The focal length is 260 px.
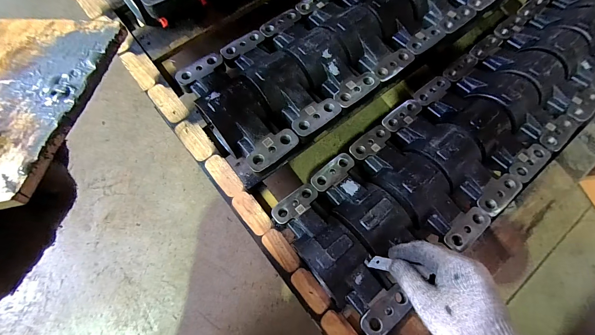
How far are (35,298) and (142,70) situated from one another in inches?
19.19

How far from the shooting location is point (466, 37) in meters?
0.727

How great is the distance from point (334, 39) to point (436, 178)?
0.274m

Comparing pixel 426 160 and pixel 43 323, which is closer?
pixel 426 160

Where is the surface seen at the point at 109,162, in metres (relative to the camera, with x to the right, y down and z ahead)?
(-0.404, -0.010, 0.555)

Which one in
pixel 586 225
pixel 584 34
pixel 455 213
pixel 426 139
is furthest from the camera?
pixel 586 225

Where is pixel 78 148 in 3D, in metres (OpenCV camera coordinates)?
(-0.463, -0.040, 0.545)

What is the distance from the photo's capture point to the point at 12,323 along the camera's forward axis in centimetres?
48.9

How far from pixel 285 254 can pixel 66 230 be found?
17.71 inches

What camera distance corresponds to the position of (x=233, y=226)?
0.561 meters

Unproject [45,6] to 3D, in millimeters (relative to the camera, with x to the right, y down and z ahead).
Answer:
(-589, -375, 603)

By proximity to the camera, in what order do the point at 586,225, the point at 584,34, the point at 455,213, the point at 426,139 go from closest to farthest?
1. the point at 455,213
2. the point at 426,139
3. the point at 584,34
4. the point at 586,225

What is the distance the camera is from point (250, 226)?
0.452m

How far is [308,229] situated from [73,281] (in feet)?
1.611

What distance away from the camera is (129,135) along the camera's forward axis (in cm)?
57.1

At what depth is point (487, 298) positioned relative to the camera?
25.4 centimetres

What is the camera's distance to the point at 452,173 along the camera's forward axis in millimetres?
409

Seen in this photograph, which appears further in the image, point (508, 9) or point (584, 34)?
point (508, 9)

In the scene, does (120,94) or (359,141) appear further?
(120,94)

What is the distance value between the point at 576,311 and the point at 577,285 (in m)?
0.059

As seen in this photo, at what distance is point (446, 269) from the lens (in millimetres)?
279

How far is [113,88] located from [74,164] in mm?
182

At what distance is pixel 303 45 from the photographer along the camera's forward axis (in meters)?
0.415
